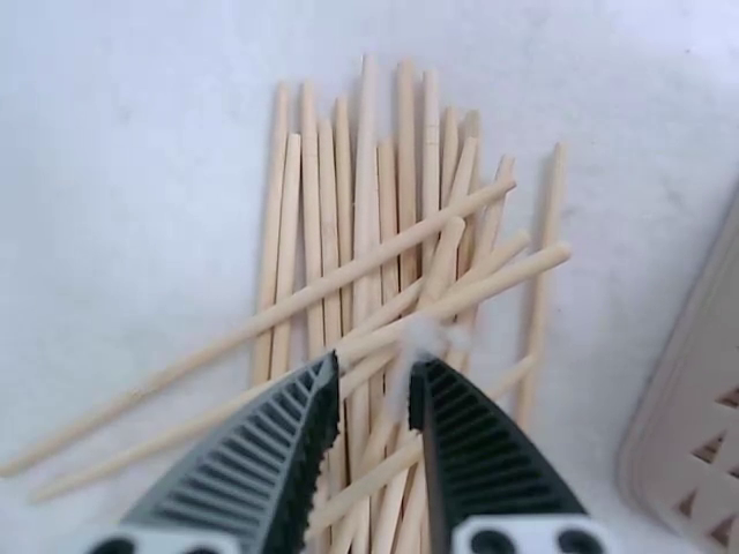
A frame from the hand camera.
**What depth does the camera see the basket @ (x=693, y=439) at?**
Roughly 14.6cm

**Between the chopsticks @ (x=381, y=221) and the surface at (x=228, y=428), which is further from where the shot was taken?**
The chopsticks @ (x=381, y=221)

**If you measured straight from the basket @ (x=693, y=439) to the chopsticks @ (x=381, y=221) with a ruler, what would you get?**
Roughly 11.0cm

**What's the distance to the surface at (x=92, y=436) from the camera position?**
Roughly 17.7cm

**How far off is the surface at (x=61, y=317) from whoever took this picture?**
Roughly 17.8cm

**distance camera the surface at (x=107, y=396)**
Roughly 17.7cm

